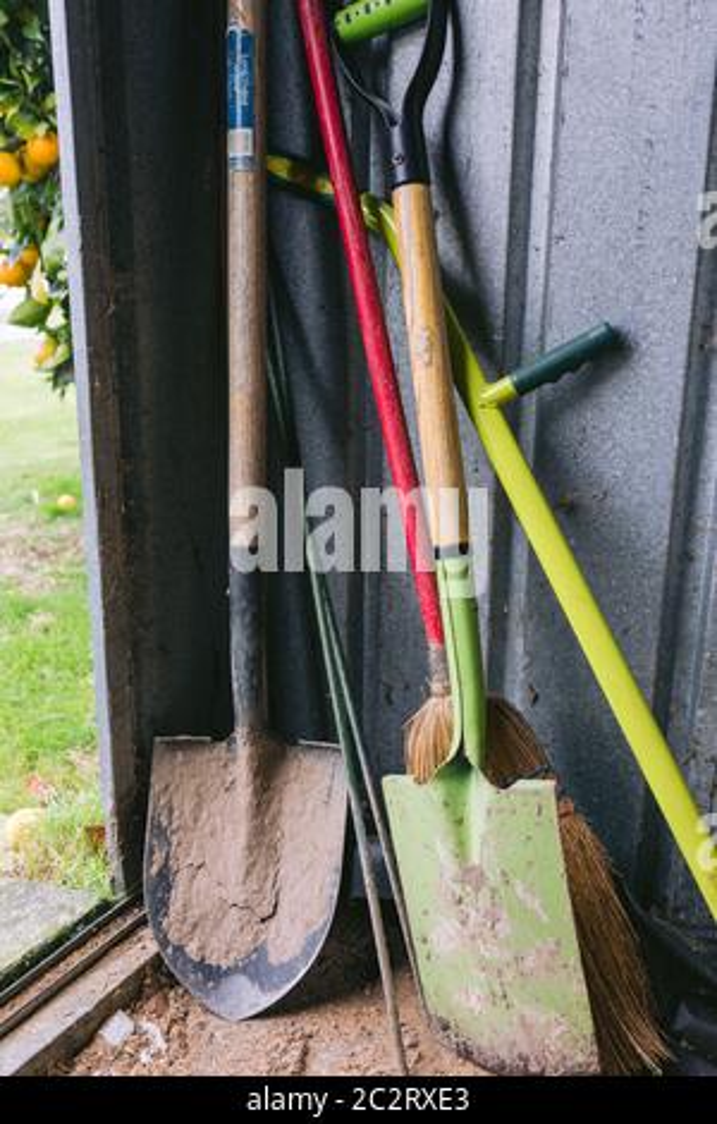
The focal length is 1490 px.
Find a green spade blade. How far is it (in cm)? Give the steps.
Pixel: (493, 921)
Edges: (448, 766), (538, 1072)
Size in the image = √((538 − 448)² + (1072 − 766)²) = 319 px
Real size ≈ 30.2 cm
Distance = focal length × real size ÷ size in the image = 1490 × 30.2 ÷ 319 = 141.1 cm
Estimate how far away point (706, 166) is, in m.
1.387
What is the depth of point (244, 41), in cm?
144.9
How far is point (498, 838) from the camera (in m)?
1.398
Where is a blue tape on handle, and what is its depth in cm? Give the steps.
Pixel: (242, 99)
Edges: (237, 25), (242, 170)
Size in the image = √((242 − 237)² + (170 − 25)²) = 145 px
Real size ≈ 14.3 cm
Distance = focal length × real size ÷ size in the image = 1490 × 14.3 ÷ 145 = 146.9 cm
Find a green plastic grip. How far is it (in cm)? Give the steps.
Pixel: (565, 359)
Edges: (515, 386), (617, 333)
Size in the image = √((617 − 515)² + (386 − 333)²) = 115 px
Real size ≈ 11.1 cm
Distance = focal length × real size ÷ size in the image = 1490 × 11.1 ÷ 115 = 143.8 cm
